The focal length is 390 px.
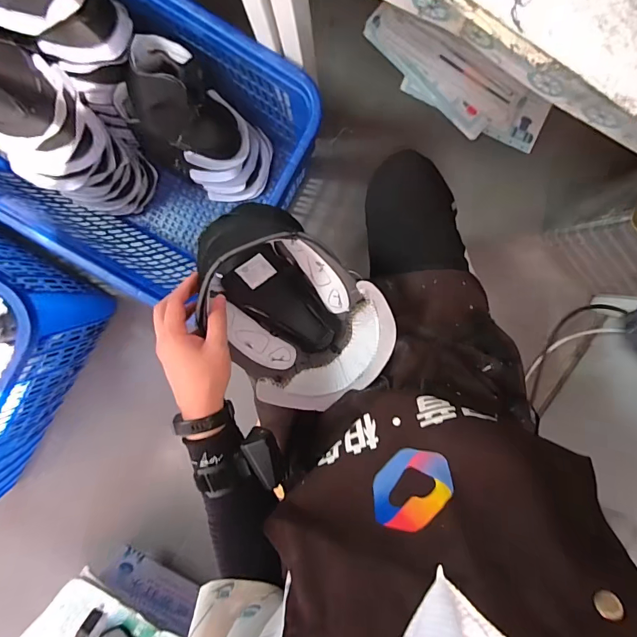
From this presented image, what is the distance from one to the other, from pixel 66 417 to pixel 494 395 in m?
1.517

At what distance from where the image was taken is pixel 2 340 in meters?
1.066

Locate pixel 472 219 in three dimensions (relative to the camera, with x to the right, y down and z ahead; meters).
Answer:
(0.454, -0.286, 1.142)

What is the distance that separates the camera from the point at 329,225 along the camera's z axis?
3.684 ft

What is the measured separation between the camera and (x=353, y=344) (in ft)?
1.819

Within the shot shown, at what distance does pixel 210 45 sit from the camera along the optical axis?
2.653 feet

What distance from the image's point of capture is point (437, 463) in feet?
1.107

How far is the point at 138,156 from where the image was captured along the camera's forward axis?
43.08 inches

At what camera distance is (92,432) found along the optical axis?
1.581m

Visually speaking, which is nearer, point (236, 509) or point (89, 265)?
point (236, 509)

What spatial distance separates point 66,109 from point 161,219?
359 millimetres

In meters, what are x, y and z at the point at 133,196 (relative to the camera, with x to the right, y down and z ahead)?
(-0.492, -0.325, 1.106)

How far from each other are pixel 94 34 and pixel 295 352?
0.753 metres

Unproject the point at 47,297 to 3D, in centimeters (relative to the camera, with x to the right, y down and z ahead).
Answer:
(-62.9, -4.7, 96.4)

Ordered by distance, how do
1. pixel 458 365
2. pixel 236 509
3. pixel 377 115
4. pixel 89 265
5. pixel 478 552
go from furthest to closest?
pixel 377 115
pixel 89 265
pixel 458 365
pixel 236 509
pixel 478 552

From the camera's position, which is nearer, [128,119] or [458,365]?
[458,365]

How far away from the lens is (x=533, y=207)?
42.89 inches

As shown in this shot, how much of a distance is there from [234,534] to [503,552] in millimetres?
309

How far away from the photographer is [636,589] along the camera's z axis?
0.636ft

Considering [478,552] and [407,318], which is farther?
[407,318]

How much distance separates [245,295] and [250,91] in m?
0.585

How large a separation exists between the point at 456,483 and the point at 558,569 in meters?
0.095

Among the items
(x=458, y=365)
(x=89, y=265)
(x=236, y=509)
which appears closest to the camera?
(x=236, y=509)
